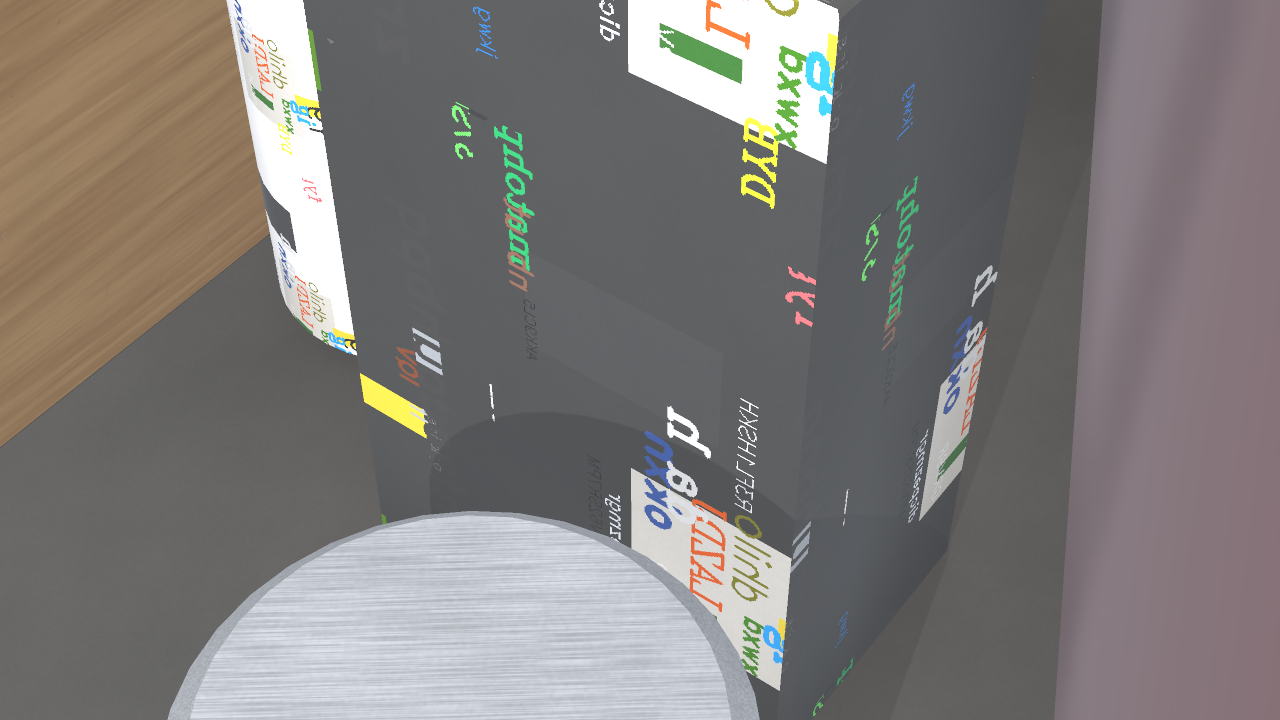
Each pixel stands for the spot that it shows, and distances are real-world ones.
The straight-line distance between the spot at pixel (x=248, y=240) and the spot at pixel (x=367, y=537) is 80cm.
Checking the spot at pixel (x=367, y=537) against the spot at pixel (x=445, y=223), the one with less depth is the spot at pixel (x=367, y=537).
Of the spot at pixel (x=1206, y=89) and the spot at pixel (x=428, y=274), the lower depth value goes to the spot at pixel (x=1206, y=89).
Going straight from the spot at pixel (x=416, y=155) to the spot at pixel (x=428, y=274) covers 3cm.
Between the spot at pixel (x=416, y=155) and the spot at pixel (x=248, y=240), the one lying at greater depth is the spot at pixel (x=248, y=240).
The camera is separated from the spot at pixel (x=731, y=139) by 26cm.
